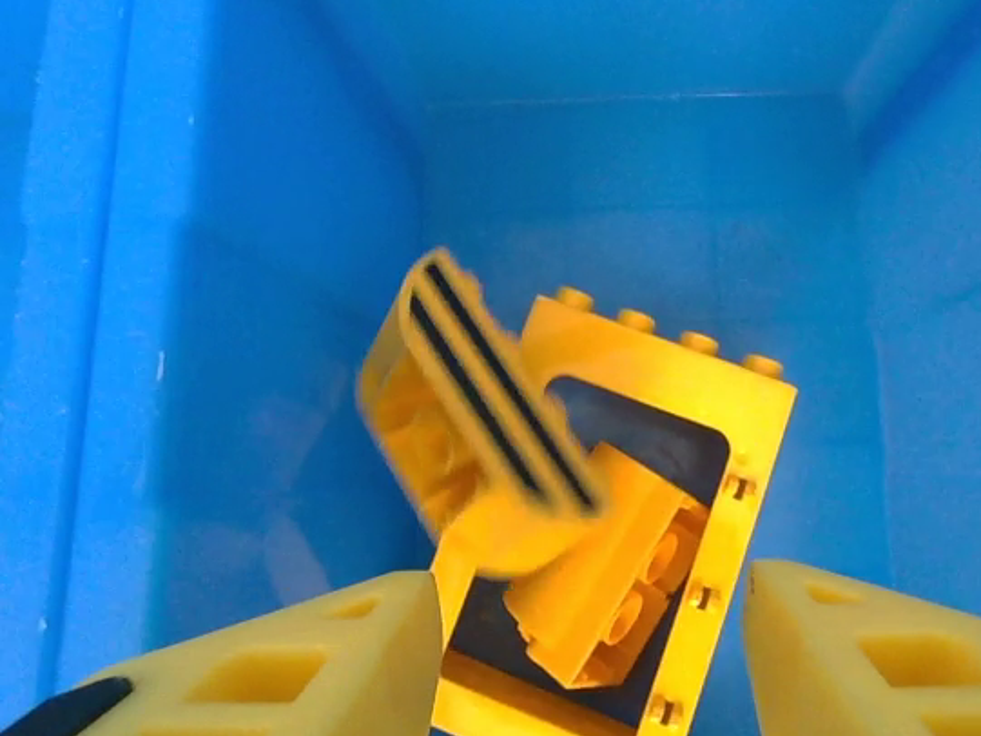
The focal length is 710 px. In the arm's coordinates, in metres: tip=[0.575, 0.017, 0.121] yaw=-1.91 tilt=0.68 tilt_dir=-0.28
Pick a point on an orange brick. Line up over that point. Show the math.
Orange brick: pixel (610, 591)
Going straight down, the gripper lands at: (603, 562)
Offset right in the picture ≈ 0.001 m
Offset up in the picture ≈ -0.006 m
Picture right, in the arm's axes = (cos(yaw), sin(yaw)) = (cos(-1.91), sin(-1.91)) = (-0.333, -0.943)
Picture up, in the arm's axes = (-sin(yaw), cos(yaw)) = (0.943, -0.333)
Move = offset right · picture right + offset up · picture up = 0.001 · (-0.333, -0.943) + (-0.006) · (0.943, -0.333) = (-0.006, 0.001) m
Target = tip + move = (0.575, 0.017) + (-0.006, 0.001) = (0.569, 0.018) m
Length of the move = √((-0.006)² + 0.001²) = 0.006 m
Already lined up (within 0.02 m)? 0.006 < 0.02, so yes
